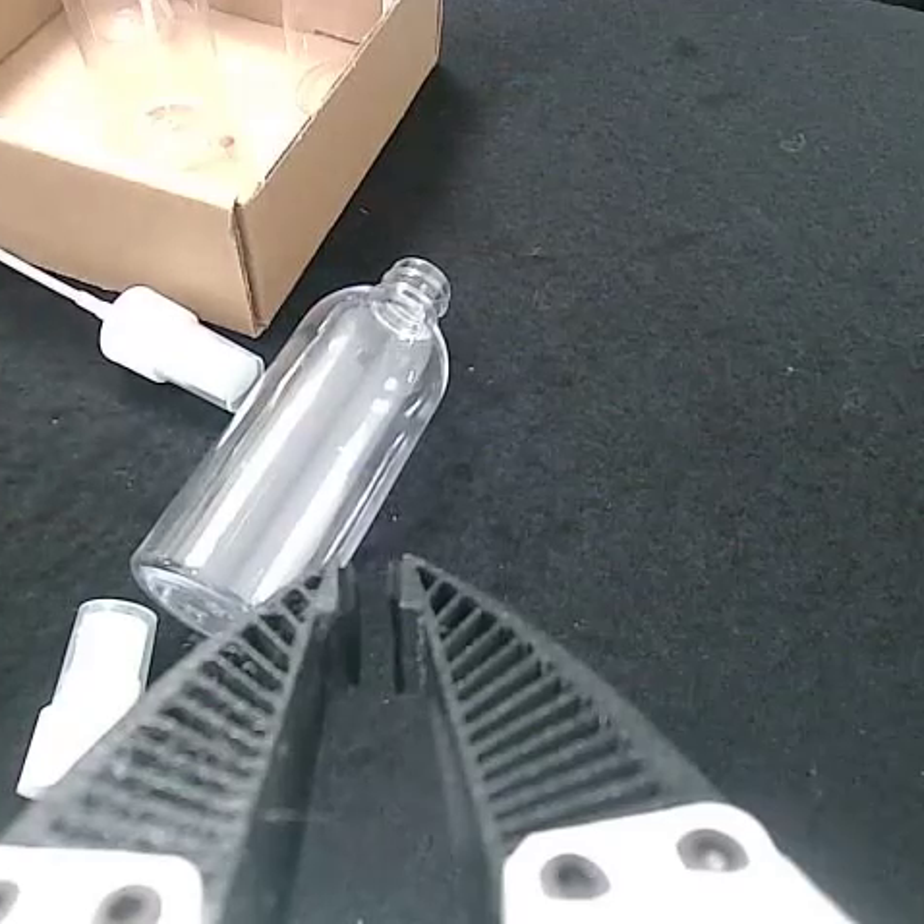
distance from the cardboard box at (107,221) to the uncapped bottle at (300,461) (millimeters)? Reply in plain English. distance from the cardboard box at (107,221) to the uncapped bottle at (300,461) is roughly 95 millimeters
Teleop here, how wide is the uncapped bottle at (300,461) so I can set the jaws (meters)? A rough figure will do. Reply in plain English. A grasp on the uncapped bottle at (300,461) requires a jaw opening of about 0.04 meters.
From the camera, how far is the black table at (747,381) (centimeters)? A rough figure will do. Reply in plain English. The black table at (747,381) sits 25 centimeters from the camera.
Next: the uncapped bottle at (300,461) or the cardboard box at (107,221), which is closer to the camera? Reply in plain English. In the comparison between the uncapped bottle at (300,461) and the cardboard box at (107,221), the closer to the camera is the uncapped bottle.
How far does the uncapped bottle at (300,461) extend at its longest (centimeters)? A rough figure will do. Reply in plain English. A ruler laid along the uncapped bottle at (300,461) would read about 11 centimeters.
